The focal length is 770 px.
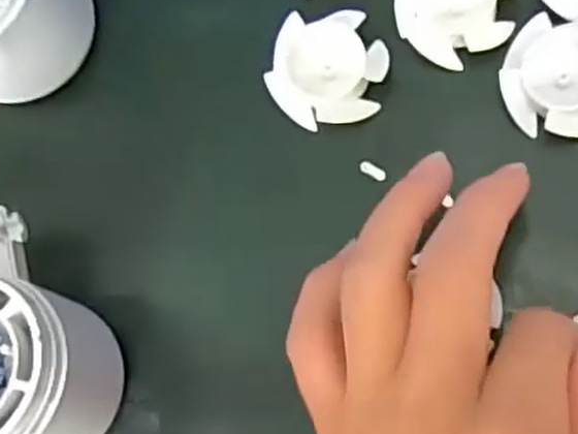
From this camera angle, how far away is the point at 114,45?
0.307 m

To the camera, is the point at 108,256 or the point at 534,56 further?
the point at 108,256

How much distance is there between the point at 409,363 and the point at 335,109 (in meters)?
0.112

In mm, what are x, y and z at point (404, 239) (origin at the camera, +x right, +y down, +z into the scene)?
(32, 6, 202)

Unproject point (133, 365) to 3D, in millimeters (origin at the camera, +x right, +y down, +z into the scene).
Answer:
(-51, 51, 274)

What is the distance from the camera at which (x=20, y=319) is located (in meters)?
0.231

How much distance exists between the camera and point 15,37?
0.271 meters

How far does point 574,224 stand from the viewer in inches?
9.63

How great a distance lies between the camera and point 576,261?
241mm

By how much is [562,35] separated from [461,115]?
42mm

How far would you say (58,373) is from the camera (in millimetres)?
232

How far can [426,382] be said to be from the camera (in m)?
0.181

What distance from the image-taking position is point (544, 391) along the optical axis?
17.8 centimetres

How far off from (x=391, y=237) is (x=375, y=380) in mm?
39

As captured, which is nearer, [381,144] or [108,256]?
[381,144]

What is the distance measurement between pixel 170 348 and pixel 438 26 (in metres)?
0.145

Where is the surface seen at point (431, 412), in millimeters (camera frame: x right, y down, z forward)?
(34, 47, 177)

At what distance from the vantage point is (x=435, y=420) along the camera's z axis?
0.576 feet

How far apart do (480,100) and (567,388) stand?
11.6cm

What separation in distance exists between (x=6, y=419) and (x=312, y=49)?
0.491 feet
